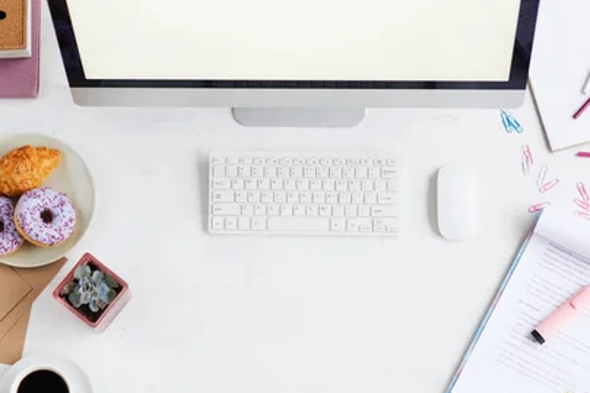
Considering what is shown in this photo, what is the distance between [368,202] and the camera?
3.53 feet

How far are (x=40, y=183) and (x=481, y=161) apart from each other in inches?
24.0

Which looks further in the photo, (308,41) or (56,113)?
(56,113)

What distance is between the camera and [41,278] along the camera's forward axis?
3.53 ft

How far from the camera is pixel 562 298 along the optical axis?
3.42 ft

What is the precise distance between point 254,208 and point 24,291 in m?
0.33

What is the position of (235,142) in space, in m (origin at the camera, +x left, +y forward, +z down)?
(0.08, 1.12, -0.08)

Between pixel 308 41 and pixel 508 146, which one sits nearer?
pixel 308 41

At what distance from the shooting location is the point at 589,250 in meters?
1.04

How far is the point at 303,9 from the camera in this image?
0.90 metres

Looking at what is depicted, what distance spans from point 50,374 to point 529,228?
26.5 inches

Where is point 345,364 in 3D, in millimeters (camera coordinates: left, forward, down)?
(-68, 1049, 227)

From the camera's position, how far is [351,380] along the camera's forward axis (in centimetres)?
104

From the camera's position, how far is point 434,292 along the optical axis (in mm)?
1065

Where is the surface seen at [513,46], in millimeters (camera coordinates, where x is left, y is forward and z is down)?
(-259, 922, -178)

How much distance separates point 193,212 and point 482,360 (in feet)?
1.46

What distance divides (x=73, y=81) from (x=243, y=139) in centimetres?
25

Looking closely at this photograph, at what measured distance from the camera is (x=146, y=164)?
111 centimetres

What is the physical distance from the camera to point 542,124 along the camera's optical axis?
111 cm

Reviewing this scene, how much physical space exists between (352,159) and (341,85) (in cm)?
14
